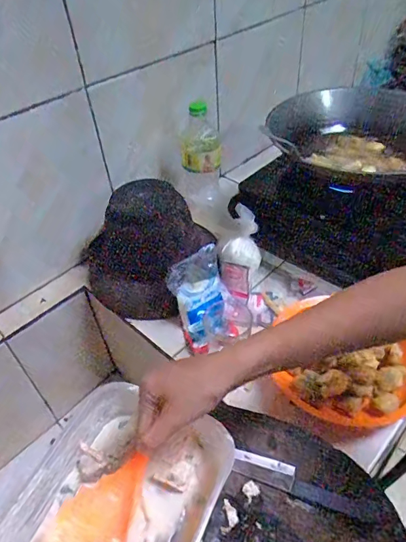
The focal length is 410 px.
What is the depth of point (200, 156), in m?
0.742
